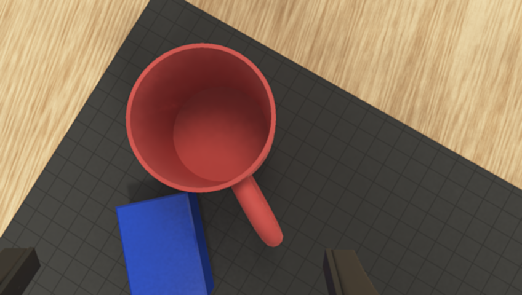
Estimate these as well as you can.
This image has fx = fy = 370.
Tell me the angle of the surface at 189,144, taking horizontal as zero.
approx. 0°
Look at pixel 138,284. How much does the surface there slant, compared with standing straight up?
approx. 90°
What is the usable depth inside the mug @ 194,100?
approx. 2.5 inches
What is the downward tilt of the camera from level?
approx. 85°
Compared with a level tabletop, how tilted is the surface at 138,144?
approx. 89°
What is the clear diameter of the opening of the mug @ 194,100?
approx. 2.6 inches
